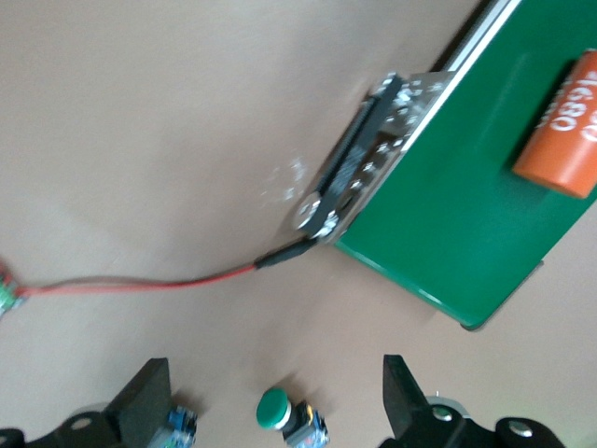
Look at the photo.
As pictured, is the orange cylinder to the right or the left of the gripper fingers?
right

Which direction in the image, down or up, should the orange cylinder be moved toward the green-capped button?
down

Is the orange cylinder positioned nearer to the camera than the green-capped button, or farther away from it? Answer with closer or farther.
closer

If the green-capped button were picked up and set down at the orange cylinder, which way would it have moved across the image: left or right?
right

